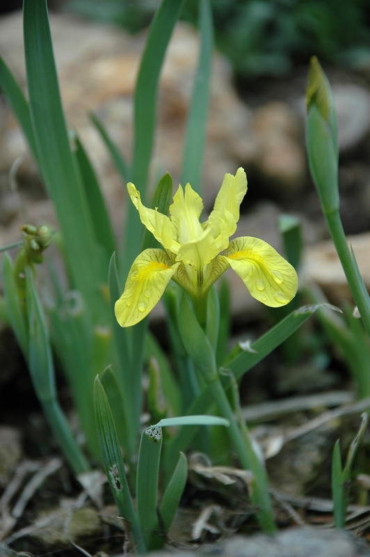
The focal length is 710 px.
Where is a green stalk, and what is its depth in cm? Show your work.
Position in the image: (247, 460)
Edges: (216, 381), (275, 531)
Size in the image = sqrt((275 - 216)**2 + (531 - 381)**2) = 161 px
Actual size ~ 6.0 cm
Distance = focal length * actual size / size in the image = 710 * 6.0 / 161 = 26.5 cm
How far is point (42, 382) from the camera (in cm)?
28.2
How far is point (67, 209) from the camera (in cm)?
29.5
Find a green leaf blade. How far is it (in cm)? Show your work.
Position in the image: (115, 461)
Edges: (97, 376), (140, 551)
Size in the image = sqrt((140 - 97)**2 + (551 - 376)**2) = 180 px
Actual size ~ 6.1 cm
Distance = focal length * actual size / size in the image = 710 * 6.1 / 180 = 24.1 cm
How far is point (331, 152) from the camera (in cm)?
23.4
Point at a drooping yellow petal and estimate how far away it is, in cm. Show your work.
Position in the image: (262, 271)
Edges: (232, 240), (291, 299)
Size in the image = sqrt((291 - 232)**2 + (299 - 240)**2) = 83 px
Actual size ~ 2.6 cm
Distance = focal length * actual size / size in the image = 710 * 2.6 / 83 = 22.2 cm
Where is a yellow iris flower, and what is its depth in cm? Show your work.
Position in the image: (201, 253)
Edges: (133, 263), (270, 246)
Size in the image = sqrt((270 - 133)**2 + (263 - 246)**2) = 138 px
Actual size ~ 4.5 cm
Distance = focal length * actual size / size in the image = 710 * 4.5 / 138 = 23.2 cm
